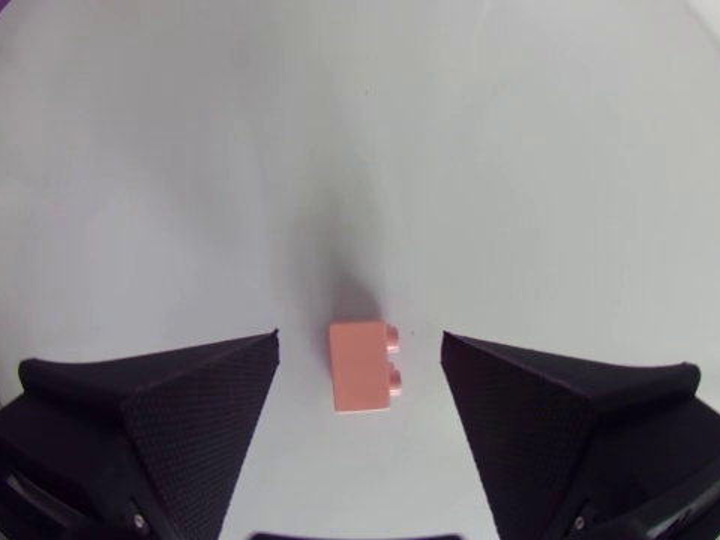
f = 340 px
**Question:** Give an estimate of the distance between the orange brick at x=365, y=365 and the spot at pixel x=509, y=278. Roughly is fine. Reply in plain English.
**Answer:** About 8 cm, straight-line.

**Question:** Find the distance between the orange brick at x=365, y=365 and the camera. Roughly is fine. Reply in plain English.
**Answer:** The depth is 11 cm.

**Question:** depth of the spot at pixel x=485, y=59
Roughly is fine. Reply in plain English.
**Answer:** Somewhere near 16 cm.

